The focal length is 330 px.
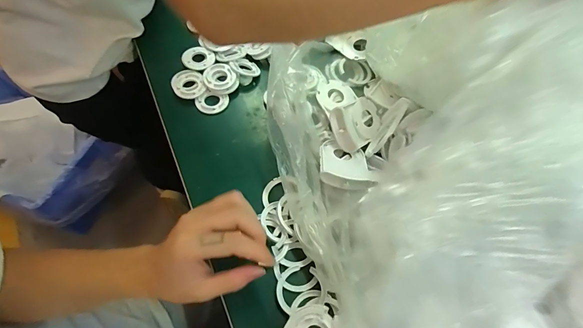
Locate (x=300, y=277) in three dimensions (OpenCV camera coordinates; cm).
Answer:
(1.0, 12.2, 34.9)

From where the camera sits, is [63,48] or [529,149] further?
[63,48]

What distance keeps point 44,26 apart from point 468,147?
537mm

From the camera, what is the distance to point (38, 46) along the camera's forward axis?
0.46m

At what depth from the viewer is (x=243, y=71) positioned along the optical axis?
1.518 feet

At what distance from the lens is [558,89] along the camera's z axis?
0.767 ft

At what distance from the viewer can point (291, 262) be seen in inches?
13.68

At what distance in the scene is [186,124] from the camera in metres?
0.43

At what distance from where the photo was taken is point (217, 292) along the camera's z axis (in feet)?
0.94

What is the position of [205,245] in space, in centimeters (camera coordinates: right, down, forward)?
(-7.0, 6.7, 26.7)

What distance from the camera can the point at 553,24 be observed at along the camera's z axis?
0.23 meters

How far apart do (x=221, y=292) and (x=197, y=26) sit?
242 millimetres

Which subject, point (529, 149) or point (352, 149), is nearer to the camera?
point (529, 149)

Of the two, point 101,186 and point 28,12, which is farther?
point 101,186

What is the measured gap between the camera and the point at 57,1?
15.99 inches

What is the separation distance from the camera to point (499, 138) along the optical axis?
0.785 feet

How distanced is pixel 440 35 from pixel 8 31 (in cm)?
55.7

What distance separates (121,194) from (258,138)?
1.01 meters

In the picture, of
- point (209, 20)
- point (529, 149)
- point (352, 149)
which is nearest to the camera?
point (529, 149)

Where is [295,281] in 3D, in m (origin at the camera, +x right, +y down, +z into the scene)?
(0.004, 0.126, 0.347)

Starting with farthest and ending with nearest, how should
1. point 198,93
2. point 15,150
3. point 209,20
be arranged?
point 15,150, point 198,93, point 209,20

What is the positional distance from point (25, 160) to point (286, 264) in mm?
1137
